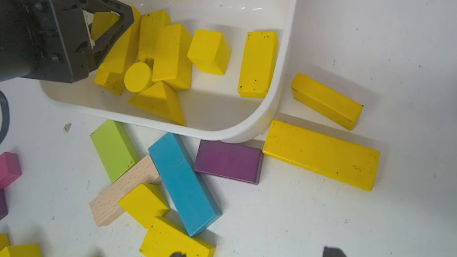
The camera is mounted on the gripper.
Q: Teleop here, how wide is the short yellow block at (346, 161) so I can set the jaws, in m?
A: Just about 0.030 metres.
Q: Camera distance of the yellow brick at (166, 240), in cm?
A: The yellow brick at (166, 240) sits about 23.7 centimetres away.
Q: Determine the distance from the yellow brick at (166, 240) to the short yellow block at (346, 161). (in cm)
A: ~16.4 centimetres
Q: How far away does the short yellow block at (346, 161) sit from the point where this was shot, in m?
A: The short yellow block at (346, 161) sits about 0.221 metres away.
